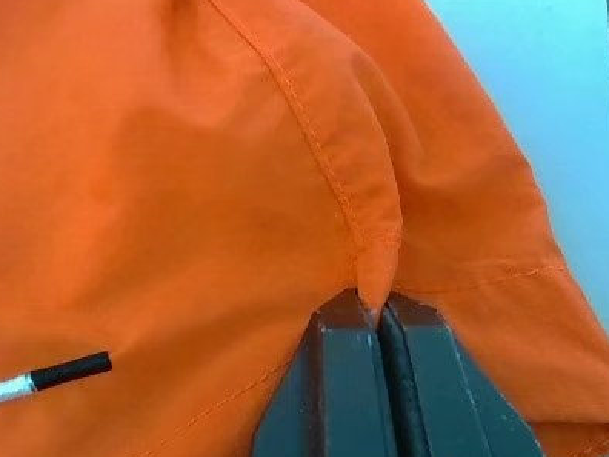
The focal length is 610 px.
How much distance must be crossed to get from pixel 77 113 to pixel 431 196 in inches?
2.51

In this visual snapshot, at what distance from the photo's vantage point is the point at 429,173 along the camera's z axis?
10.9 centimetres

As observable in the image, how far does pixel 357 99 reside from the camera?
0.108 meters

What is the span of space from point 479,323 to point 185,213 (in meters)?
0.052

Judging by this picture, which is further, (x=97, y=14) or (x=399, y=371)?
(x=97, y=14)

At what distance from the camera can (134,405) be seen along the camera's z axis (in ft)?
0.290

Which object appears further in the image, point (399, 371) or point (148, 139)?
point (148, 139)

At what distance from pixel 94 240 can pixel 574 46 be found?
0.379 feet

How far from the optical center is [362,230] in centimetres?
10.5

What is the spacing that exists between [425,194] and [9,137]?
7.3 cm

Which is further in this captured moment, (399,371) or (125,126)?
(125,126)

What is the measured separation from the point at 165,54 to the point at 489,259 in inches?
2.75

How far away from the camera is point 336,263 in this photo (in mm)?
104

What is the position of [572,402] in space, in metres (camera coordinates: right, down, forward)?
(0.042, 0.027, 0.092)

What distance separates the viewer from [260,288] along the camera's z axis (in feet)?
0.327

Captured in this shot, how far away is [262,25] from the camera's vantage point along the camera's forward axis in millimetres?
117

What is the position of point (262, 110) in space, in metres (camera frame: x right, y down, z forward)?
(-0.007, -0.021, 0.109)

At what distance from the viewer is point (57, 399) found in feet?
0.284

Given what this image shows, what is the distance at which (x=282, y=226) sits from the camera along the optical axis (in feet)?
0.342

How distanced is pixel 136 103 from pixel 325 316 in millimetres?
51

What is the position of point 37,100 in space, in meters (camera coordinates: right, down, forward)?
(-0.048, -0.023, 0.110)
